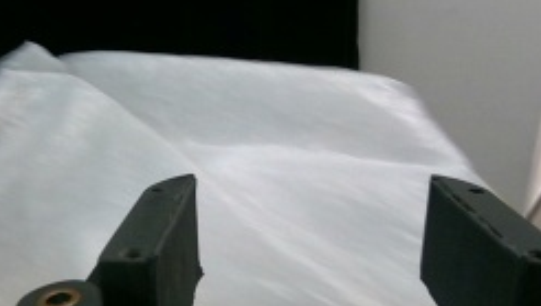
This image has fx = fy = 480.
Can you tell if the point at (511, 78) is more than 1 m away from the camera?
Yes.
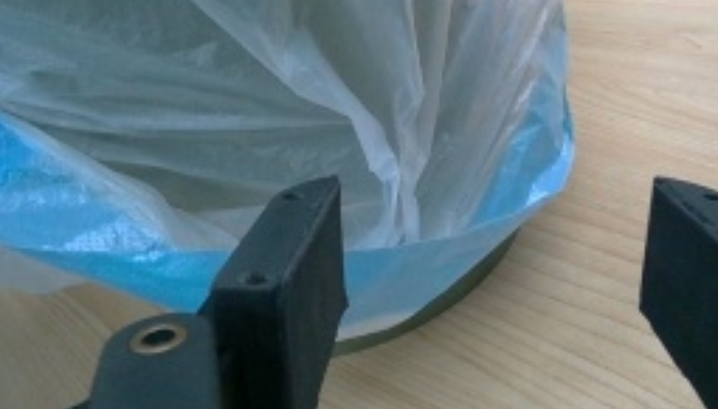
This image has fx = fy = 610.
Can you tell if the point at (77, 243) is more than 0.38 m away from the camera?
No.
